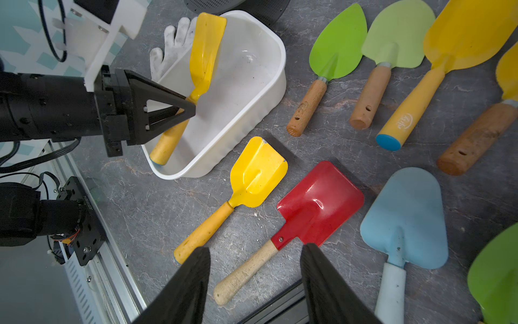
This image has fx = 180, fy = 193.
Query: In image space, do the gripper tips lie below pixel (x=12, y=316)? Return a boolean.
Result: false
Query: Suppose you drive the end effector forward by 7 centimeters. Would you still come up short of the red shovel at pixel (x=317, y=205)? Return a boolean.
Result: true
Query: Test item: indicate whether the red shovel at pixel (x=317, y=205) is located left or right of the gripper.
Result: right
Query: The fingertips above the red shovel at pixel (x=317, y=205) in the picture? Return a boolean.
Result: false
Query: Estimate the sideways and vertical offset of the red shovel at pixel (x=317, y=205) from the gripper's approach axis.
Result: right 7.8 centimeters, then down 6.7 centimeters
